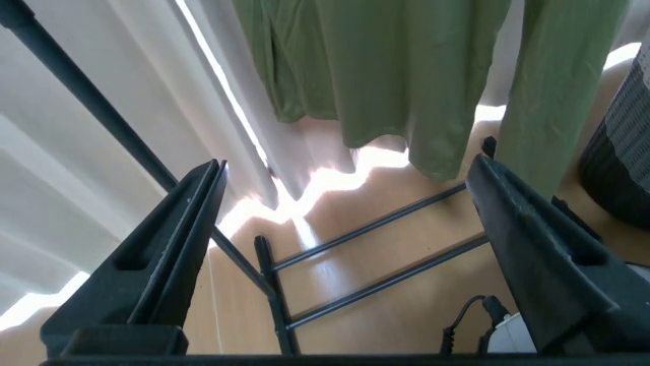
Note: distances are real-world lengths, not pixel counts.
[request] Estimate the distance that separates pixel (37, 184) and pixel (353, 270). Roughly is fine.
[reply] 0.73 metres
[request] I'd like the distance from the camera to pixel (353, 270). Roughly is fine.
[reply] 0.83 metres
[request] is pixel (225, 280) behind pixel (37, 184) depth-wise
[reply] yes
